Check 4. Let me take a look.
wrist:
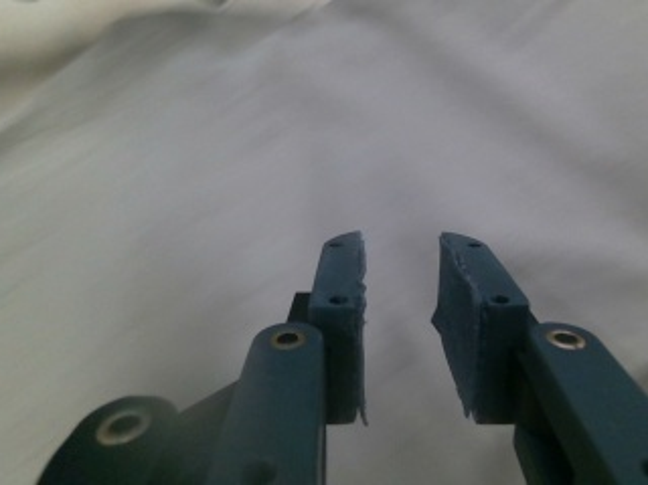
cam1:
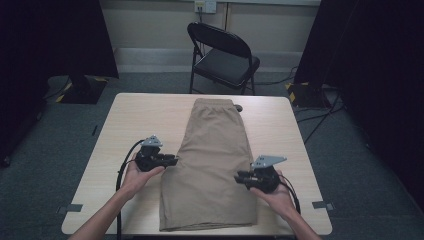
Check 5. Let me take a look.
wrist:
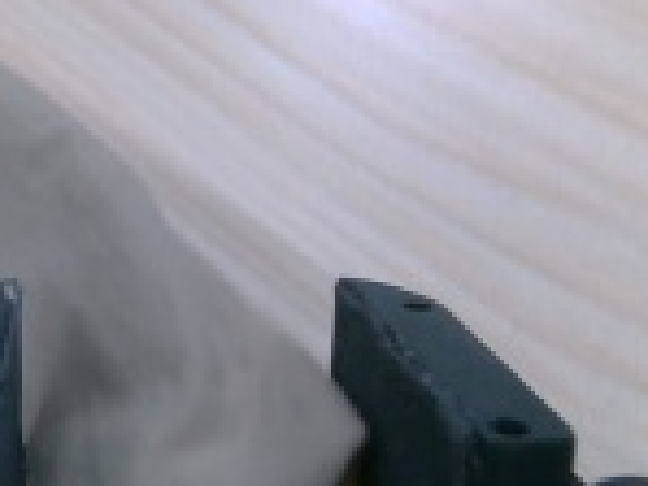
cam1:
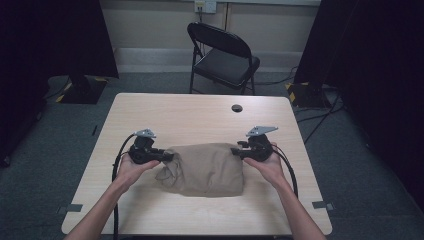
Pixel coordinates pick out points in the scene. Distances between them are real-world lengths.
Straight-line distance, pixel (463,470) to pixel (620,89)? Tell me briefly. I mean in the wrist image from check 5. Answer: Roughly 7.5 inches in a straight line.
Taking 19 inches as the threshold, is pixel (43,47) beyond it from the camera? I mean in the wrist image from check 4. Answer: nope
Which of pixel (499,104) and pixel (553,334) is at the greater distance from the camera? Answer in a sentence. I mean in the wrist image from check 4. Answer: I'd go with pixel (499,104).
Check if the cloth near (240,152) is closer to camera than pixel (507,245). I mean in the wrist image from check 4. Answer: nope
